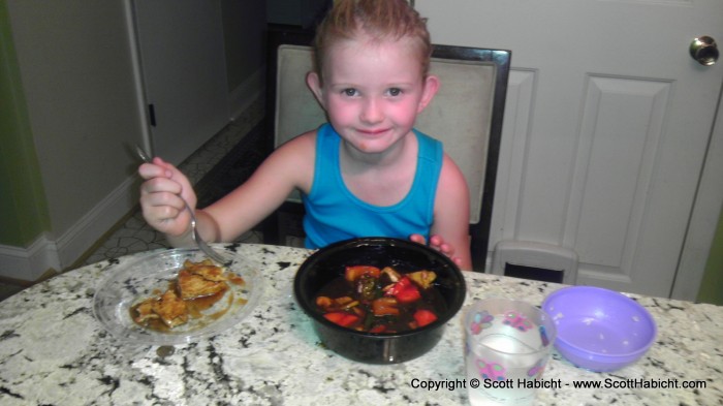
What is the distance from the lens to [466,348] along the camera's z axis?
2.35 feet

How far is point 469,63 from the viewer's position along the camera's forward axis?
1209 millimetres

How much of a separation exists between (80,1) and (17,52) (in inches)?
14.7

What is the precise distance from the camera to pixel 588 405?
2.27 feet

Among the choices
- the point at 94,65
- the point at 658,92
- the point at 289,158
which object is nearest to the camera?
the point at 289,158

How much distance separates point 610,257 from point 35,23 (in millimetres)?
2090

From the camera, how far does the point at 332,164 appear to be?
1261 millimetres

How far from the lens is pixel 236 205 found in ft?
3.90

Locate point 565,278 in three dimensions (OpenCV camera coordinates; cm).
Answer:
(71, 26, 212)

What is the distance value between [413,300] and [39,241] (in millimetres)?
1878

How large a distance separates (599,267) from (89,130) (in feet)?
6.44

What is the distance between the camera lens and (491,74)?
120 cm

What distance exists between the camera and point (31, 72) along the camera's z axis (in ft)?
6.63

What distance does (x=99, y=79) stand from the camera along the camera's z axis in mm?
2387

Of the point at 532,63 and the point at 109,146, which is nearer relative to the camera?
the point at 532,63

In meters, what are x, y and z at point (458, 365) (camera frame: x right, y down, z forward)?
(0.12, 0.20, 0.75)

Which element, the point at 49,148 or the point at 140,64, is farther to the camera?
the point at 140,64

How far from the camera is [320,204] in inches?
50.5

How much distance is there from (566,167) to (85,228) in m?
1.81

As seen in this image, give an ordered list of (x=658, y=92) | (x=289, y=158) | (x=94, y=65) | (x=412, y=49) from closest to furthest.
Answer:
(x=412, y=49) → (x=289, y=158) → (x=658, y=92) → (x=94, y=65)

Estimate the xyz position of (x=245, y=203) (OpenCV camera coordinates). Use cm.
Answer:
(-23, 0, 120)

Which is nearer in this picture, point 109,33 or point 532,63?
point 532,63

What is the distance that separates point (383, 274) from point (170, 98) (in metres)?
2.37
